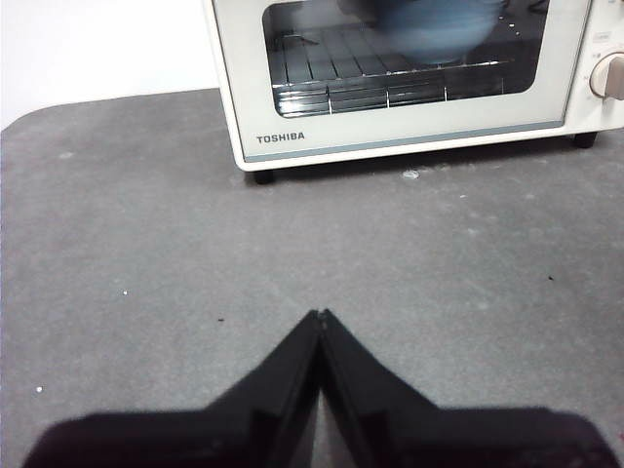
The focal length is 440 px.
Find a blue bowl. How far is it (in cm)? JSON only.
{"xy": [432, 31], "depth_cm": 36.4}
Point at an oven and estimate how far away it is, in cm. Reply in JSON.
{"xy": [336, 87], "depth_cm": 37.5}
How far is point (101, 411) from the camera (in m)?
0.238
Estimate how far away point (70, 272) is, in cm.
33.9
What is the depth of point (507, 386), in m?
0.231
